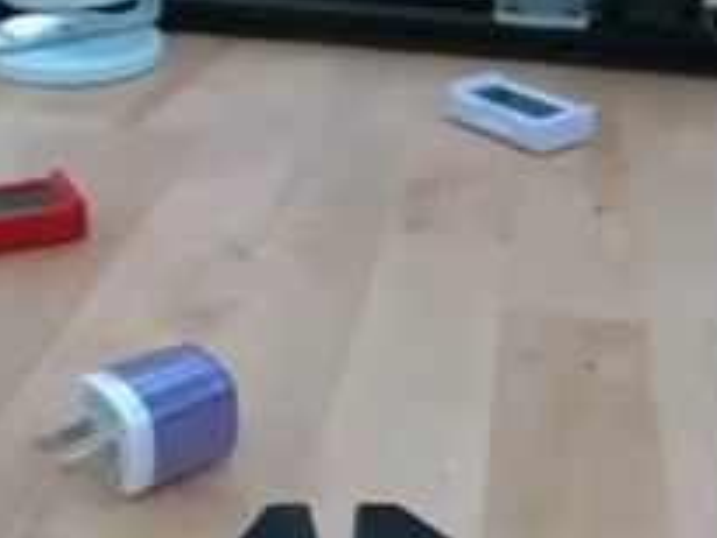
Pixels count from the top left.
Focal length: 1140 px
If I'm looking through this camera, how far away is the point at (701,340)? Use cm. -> The point at (701,340) sits about 38.9cm away.
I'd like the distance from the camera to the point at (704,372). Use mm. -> The point at (704,372) sits about 371mm away.
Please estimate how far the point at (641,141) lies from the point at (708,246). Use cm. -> Somewhere around 10.6cm.
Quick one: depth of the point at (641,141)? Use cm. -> 54.6cm, roughly.
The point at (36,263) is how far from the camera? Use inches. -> About 16.0in from the camera.
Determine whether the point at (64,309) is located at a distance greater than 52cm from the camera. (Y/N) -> N.
